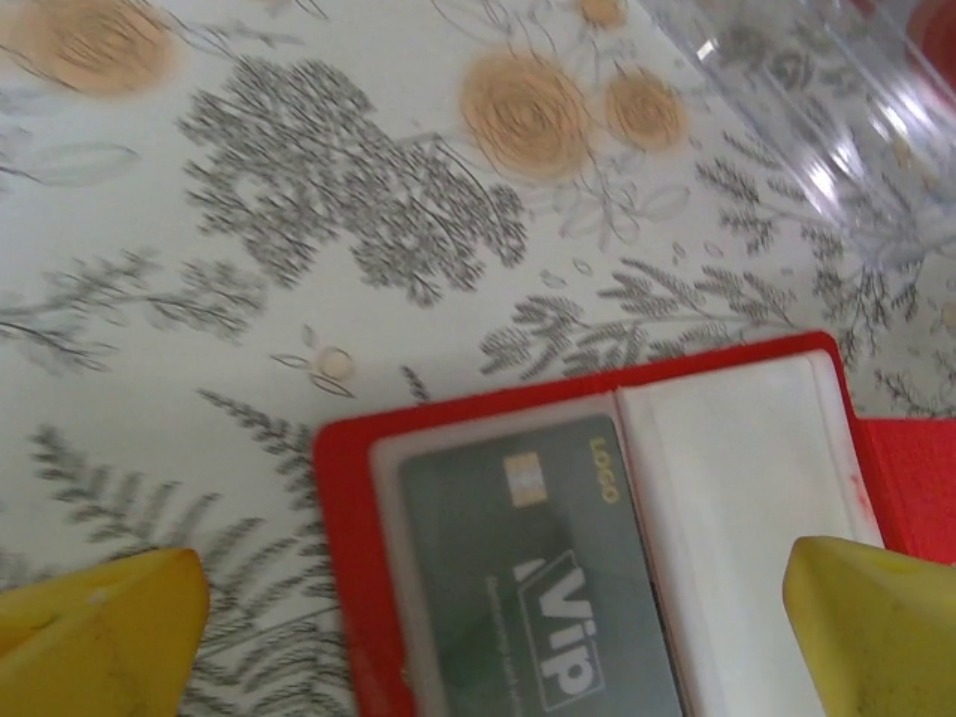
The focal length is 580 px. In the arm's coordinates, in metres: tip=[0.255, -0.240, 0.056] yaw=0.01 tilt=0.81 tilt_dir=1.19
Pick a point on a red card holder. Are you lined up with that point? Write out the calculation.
Red card holder: pixel (904, 456)
Spot straight below the gripper: (438, 562)
Offset right in the image: about 0.146 m
Offset up in the image: about 0.026 m
Image right, in the arm's axes = (cos(yaw), sin(yaw)) = (cos(0.01), sin(0.01)) = (1.000, 0.010)
Image up, in the arm's axes = (-sin(yaw), cos(yaw)) = (-0.010, 1.000)
Move = offset right * image right + offset up * image up = 0.146 * (1.000, 0.010) + 0.026 * (-0.010, 1.000) = (0.146, 0.027) m
New position = tip + move = (0.255, -0.240) + (0.146, 0.027) = (0.401, -0.213) m
Length of the move = sqrt(0.146^2 + 0.027^2) = 0.148 m
Lined up (within 0.02 m)? 0.148 >= 0.02, so no
